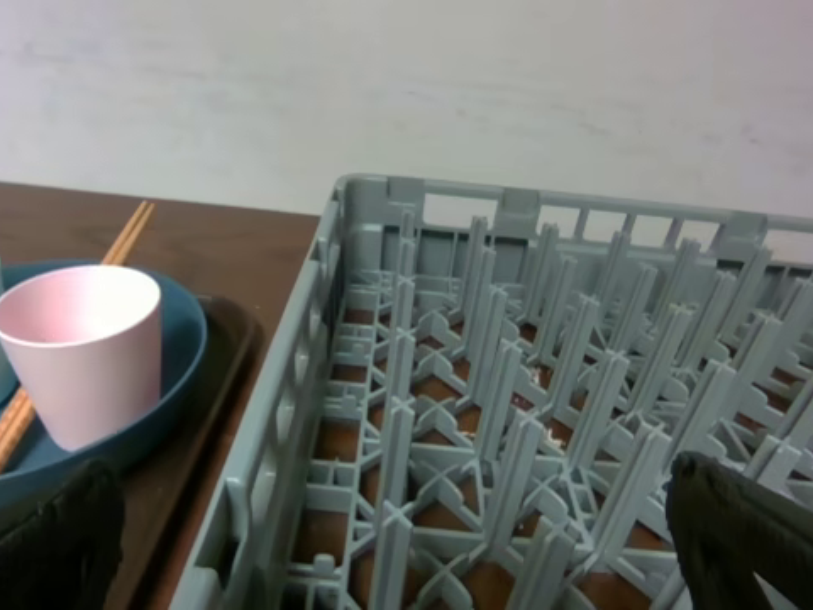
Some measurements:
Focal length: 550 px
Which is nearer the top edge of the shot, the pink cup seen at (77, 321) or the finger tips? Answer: The pink cup seen at (77, 321)
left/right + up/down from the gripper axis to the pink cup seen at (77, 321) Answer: Left: 171 mm, down: 64 mm
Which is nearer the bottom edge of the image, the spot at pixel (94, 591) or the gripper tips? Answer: The spot at pixel (94, 591)
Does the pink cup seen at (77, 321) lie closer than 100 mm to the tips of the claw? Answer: Nope
